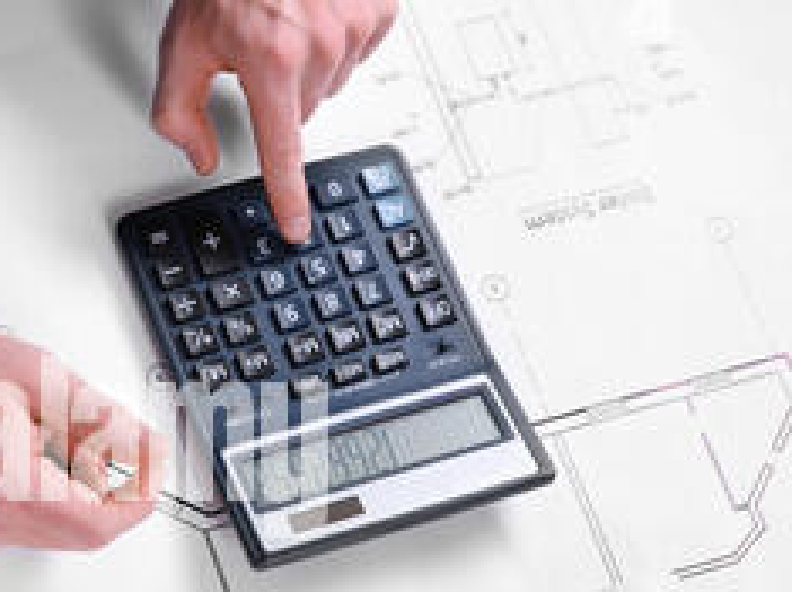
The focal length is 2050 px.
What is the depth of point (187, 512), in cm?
105.1
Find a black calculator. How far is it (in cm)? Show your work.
Location: (330, 360)
Opposite edges: (194, 197), (455, 509)
Size in the image = √((455 - 194)² + (509 - 197)²) = 407 px
Actual size ≈ 21.0 cm
Depth = focal length · actual size / size in the image = 2050 · 21.0 / 407 = 105.8 cm
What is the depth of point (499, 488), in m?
1.04
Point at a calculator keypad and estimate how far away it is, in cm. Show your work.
Location: (306, 285)
Opposite edges: (147, 275), (455, 292)
Size in the image = √((455 - 147)² + (292 - 275)²) = 308 px
Actual size ≈ 16.1 cm
Depth = focal length · actual size / size in the image = 2050 · 16.1 / 308 = 107.2 cm
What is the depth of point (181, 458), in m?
1.06
